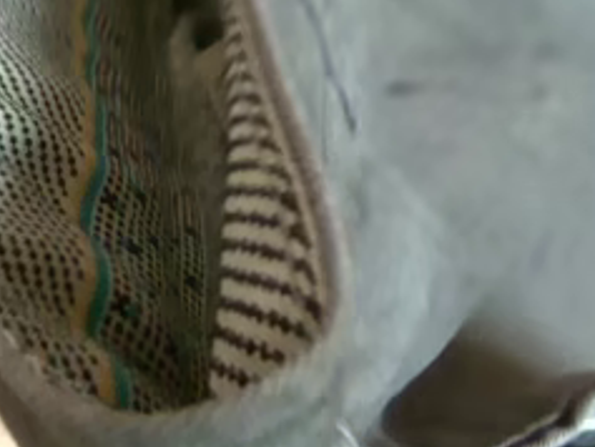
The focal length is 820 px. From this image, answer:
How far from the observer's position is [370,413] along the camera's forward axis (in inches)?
13.38

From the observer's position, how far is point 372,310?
0.34 metres

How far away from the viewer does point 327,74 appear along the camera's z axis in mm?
314

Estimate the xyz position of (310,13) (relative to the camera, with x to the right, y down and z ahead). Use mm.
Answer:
(4, -78, 305)

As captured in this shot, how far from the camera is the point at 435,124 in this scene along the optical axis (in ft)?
1.13

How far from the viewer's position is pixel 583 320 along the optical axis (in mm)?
393

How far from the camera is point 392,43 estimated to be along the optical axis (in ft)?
1.07

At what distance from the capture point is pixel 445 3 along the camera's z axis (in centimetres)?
33.4

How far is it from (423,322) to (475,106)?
93mm

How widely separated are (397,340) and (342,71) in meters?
0.11

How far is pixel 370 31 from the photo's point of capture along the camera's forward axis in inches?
12.64

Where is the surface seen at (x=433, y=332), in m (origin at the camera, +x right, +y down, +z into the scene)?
(0.056, 0.046, 0.355)

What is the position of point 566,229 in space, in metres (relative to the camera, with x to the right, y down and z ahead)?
(0.120, 0.003, 0.384)

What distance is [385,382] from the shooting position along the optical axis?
1.123 ft
